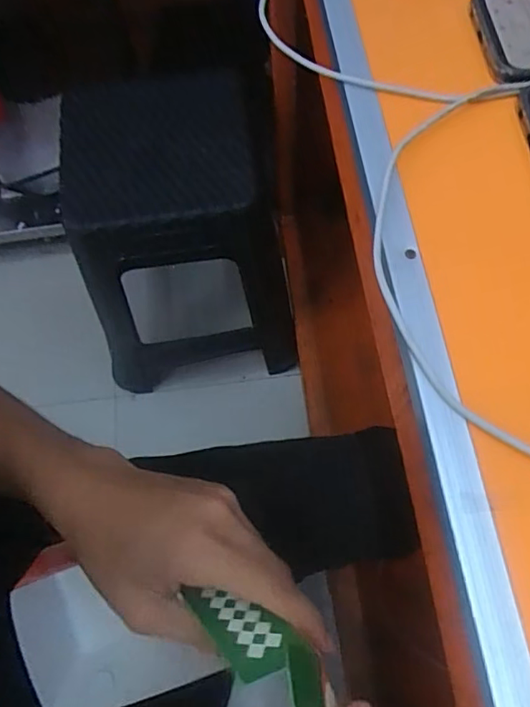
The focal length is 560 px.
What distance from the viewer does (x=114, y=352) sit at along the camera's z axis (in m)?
1.02

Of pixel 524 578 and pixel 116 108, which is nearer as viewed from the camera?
pixel 524 578

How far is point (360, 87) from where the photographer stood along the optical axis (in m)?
0.33

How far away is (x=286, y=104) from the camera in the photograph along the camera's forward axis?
85.8 centimetres

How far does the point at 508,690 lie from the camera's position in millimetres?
211

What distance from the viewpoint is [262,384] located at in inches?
46.05

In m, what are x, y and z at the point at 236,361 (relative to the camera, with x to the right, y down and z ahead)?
(-0.058, 0.016, 1.163)

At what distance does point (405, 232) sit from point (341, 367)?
71.1cm

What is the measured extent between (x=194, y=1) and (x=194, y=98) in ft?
1.49

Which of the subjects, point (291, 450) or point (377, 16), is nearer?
point (377, 16)

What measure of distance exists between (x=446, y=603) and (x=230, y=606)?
0.10 metres

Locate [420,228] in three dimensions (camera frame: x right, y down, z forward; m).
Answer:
(0.102, -0.082, 0.363)

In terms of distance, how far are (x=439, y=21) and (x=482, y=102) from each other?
0.359 feet

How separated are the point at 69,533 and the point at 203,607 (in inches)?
3.25

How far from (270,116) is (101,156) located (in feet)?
0.93

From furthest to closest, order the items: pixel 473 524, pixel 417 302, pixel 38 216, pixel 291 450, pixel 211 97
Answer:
pixel 38 216 > pixel 211 97 > pixel 291 450 > pixel 417 302 > pixel 473 524

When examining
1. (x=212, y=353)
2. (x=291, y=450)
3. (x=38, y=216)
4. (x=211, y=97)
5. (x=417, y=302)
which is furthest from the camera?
(x=38, y=216)

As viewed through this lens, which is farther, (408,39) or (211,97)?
(211,97)

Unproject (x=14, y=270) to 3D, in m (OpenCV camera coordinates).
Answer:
(-0.521, -0.173, 1.188)

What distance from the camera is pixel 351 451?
1.863ft

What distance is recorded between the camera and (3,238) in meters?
1.14

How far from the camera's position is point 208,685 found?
37.4 cm

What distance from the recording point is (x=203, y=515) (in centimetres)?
28.1
